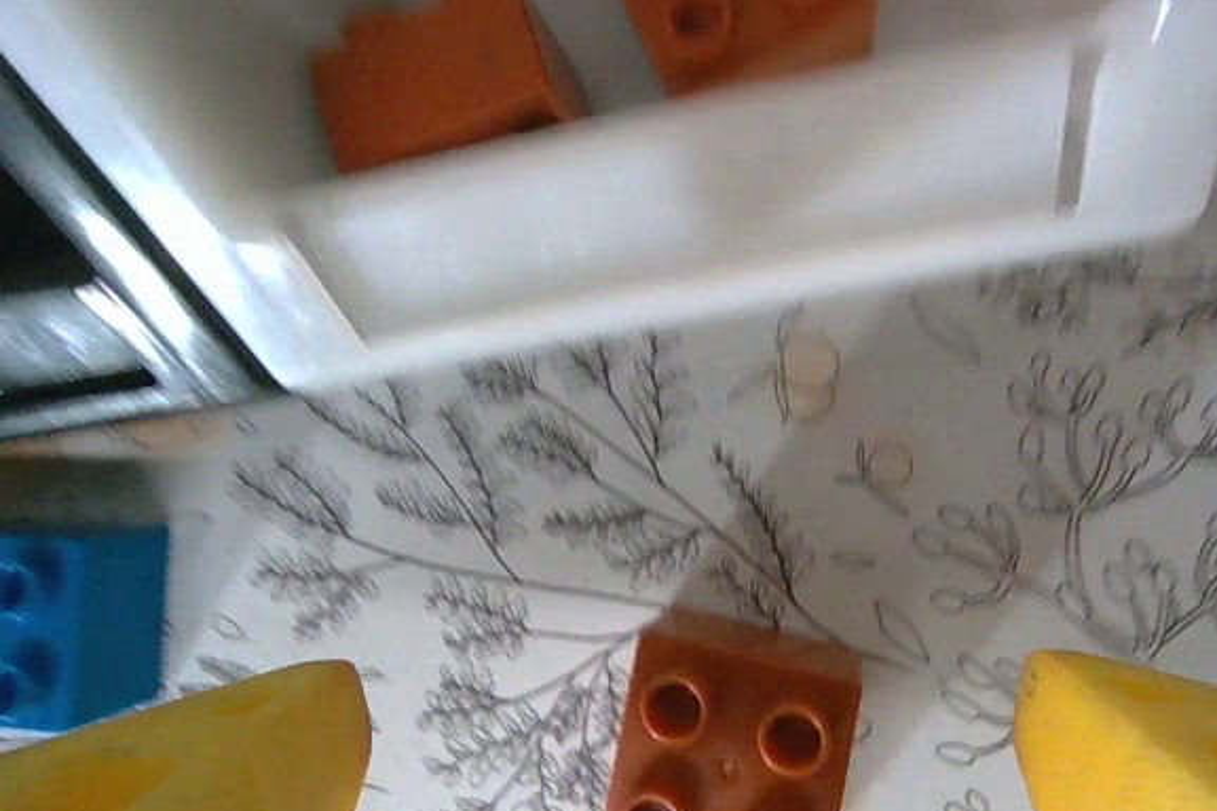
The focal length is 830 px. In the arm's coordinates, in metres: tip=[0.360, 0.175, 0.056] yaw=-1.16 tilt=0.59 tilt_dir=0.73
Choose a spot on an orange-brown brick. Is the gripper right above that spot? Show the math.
Orange-brown brick: pixel (740, 712)
Where the gripper would land: (720, 663)
Gap right in the image ≈ 0.003 m
Gap up in the image ≈ -0.007 m
Image right, in the arm's axes = (cos(yaw), sin(yaw)) = (cos(-1.16), sin(-1.16)) = (0.399, -0.917)
Image up, in the arm's axes = (-sin(yaw), cos(yaw)) = (0.917, 0.399)
Move = gap right × image right + gap up × image up = 0.003 × (0.399, -0.917) + (-0.007) × (0.917, 0.399) = (-0.005, -0.006) m
New position = tip + move = (0.360, 0.175) + (-0.005, -0.006) = (0.355, 0.169) m
Distance to move = √((-0.005)² + (-0.006)²) = 0.008 m
Lined up (within 0.02 m)? 0.008 < 0.02, so yes
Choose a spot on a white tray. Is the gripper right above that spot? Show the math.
White tray: pixel (1040, 102)
Where the gripper would land: (720, 663)
Gap right in the image ≈ 0.040 m
Gap up in the image ≈ 0.064 m
Image right, in the arm's axes = (cos(yaw), sin(yaw)) = (cos(-1.16), sin(-1.16)) = (0.399, -0.917)
Image up, in the arm's axes = (-sin(yaw), cos(yaw)) = (0.917, 0.399)
Move = gap right × image right + gap up × image up = 0.040 × (0.399, -0.917) + 0.064 × (0.917, 0.399) = (0.075, -0.011) m
New position = tip + move = (0.360, 0.175) + (0.075, -0.011) = (0.435, 0.164) m
Distance to move = √(0.075² + (-0.011)²) = 0.076 m
Lined up (within 0.02 m)? 0.076 ≥ 0.02, so no
